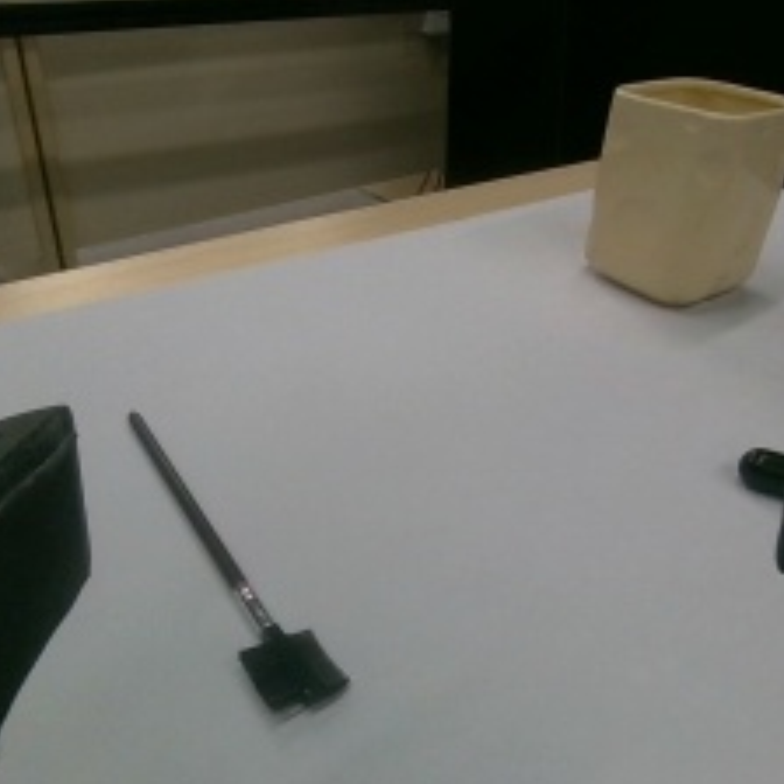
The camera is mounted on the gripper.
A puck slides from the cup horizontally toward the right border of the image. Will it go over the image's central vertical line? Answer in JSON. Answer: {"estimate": "no"}
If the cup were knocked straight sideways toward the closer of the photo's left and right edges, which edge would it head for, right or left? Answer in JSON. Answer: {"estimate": "right"}
